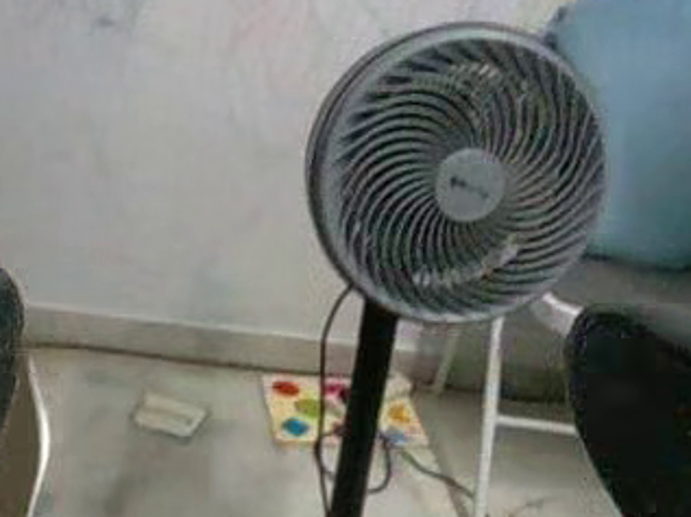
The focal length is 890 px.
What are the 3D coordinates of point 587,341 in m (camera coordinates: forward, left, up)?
(0.102, -0.027, -0.009)

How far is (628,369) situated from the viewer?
9.5 cm

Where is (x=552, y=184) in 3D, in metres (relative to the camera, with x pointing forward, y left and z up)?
(0.790, -0.175, 0.064)

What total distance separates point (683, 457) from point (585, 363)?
0.020m

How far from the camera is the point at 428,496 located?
4.608 feet

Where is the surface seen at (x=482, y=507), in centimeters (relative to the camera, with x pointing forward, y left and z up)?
(133.4, -19.8, -36.6)

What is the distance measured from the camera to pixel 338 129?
0.724m

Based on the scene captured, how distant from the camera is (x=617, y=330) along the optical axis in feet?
0.318

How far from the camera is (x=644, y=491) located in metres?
0.092

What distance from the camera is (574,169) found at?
0.789m

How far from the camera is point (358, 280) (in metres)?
0.757

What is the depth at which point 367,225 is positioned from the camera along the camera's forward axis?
758 mm

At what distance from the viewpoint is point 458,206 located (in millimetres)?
757
